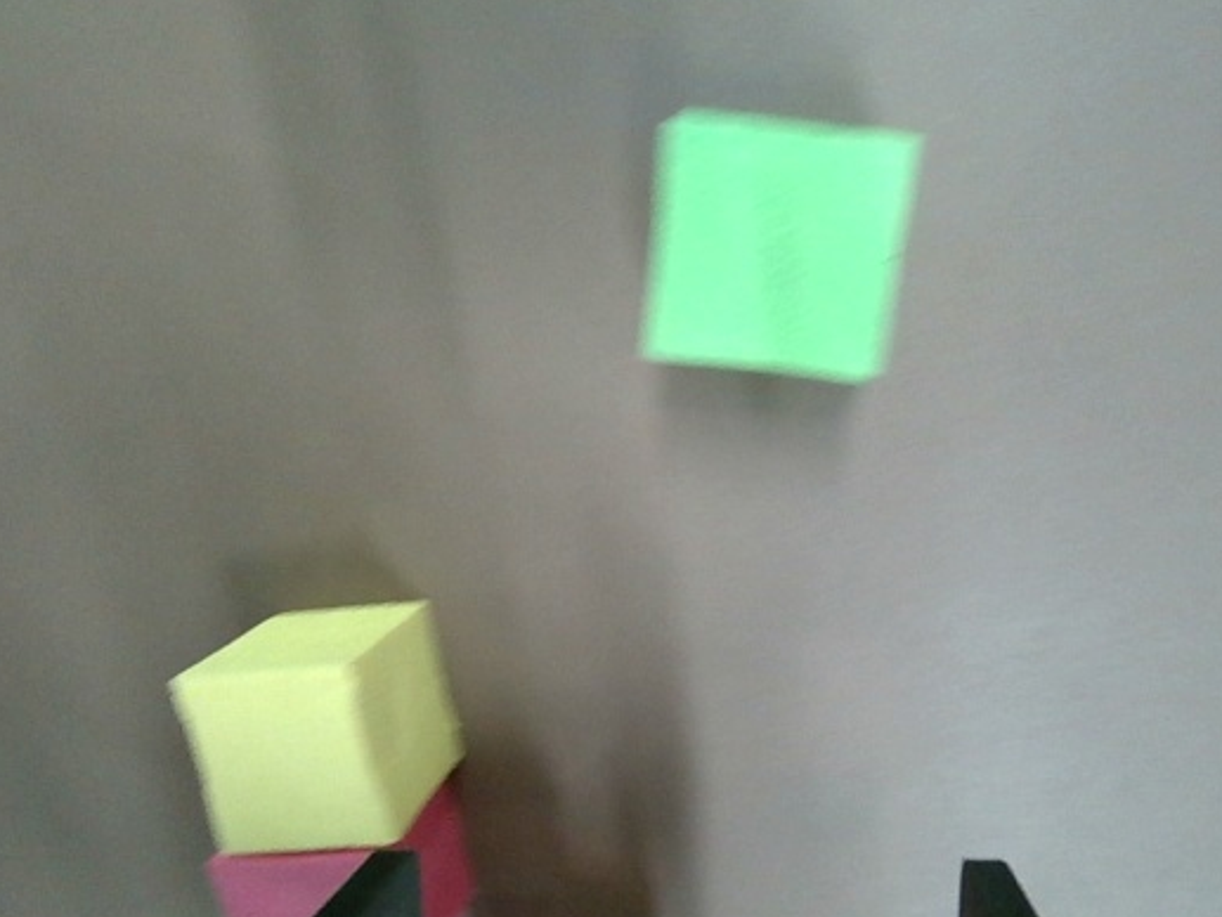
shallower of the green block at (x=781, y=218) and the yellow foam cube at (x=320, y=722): the green block
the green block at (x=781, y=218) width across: 6 centimeters
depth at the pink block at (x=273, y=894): 30 centimeters
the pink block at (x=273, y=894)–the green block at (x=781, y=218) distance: 26 centimeters
